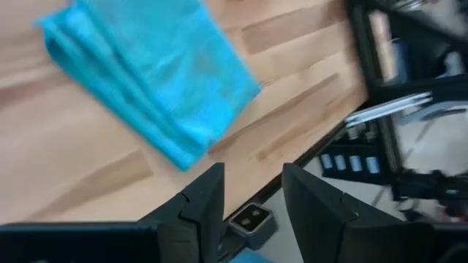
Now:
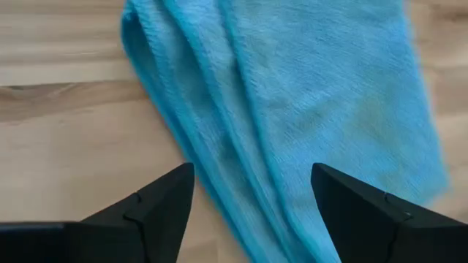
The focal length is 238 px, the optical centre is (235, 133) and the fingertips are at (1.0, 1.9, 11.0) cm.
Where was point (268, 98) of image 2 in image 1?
[141, 66]
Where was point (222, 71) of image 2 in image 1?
[109, 56]
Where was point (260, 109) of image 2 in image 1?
[138, 72]
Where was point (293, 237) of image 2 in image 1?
[181, 135]
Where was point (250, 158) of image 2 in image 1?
[143, 101]
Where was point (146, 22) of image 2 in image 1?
[58, 40]
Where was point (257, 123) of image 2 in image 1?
[139, 80]
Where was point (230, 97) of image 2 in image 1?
[120, 71]
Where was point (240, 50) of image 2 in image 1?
[117, 45]
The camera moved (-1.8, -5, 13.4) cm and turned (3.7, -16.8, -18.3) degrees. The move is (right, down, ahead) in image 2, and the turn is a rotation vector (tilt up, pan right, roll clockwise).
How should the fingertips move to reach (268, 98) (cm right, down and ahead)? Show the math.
Match in image 1: (141, 66)
Lens distortion: small, but there's too little parallax to triangulate reliably
Estimated depth ≈ 13.3 cm
Right of the camera = (x - centre x) · depth / focal length = (268 - 235) · 13.3 / 238 = 1.8 cm
Down from the camera = (y - centre y) · depth / focal length = (98 - 133) · 13.3 / 238 = -2.0 cm
From the fingertips = (right, down, depth) - fingertips = (1.8, -2.0, 13.3) - (1.0, 1.9, 11.0) = (0.8, -3.9, 2.3) cm
Would the fingertips close on that exact spot? no
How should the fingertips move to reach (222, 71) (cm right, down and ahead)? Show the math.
Match in image 1: (109, 56)
Lens distortion: small, but there's too little parallax to triangulate reliably
Estimated depth ≈ 12.3 cm
Right of the camera = (x - centre x) · depth / focal length = (222 - 235) · 12.3 / 238 = -0.7 cm
Down from the camera = (y - centre y) · depth / focal length = (71 - 133) · 12.3 / 238 = -3.2 cm
From the fingertips = (right, down, depth) - fingertips = (-0.7, -3.2, 12.3) - (1.0, 1.9, 11.0) = (-1.7, -5.1, 1.3) cm
Would the fingertips close on that exact spot? no
